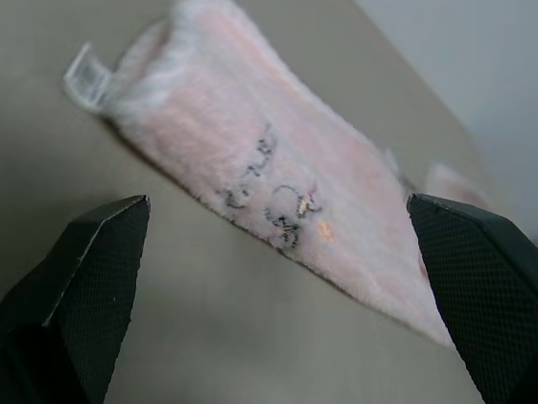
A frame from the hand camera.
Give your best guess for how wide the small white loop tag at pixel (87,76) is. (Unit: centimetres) 1.3 centimetres
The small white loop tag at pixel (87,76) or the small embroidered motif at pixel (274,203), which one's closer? the small white loop tag
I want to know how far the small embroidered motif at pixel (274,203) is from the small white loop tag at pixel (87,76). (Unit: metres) 0.079 metres
